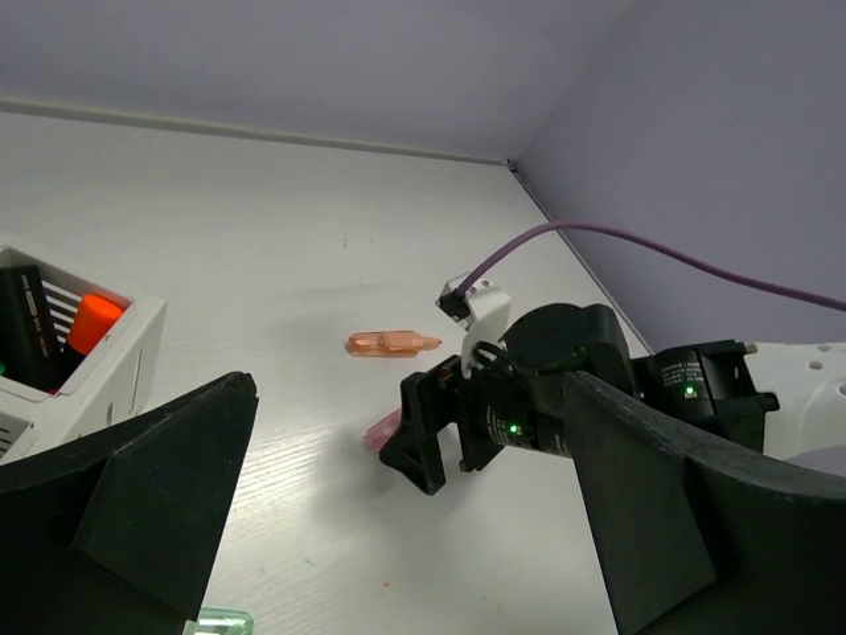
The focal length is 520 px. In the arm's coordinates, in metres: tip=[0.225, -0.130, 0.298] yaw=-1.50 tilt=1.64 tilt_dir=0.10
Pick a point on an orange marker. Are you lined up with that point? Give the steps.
Orange marker: pixel (380, 343)
Going straight down, the gripper lands at: (216, 620)
Offset right in the picture ≈ 0.097 m
Offset up in the picture ≈ 0.273 m
Picture right, in the arm's axes = (cos(yaw), sin(yaw)) = (cos(-1.50), sin(-1.50)) = (0.071, -0.997)
Picture up, in the arm's axes = (-sin(yaw), cos(yaw)) = (0.997, 0.071)
Move = offset right × picture right + offset up × picture up = 0.097 × (0.071, -0.997) + 0.273 × (0.997, 0.071) = (0.279, -0.077) m
Target = tip + move = (0.225, -0.130) + (0.279, -0.077) = (0.504, -0.207) m
Distance to move = √(0.279² + (-0.077)²) = 0.289 m
Lined up (within 0.02 m)? 0.289 ≥ 0.02, so no
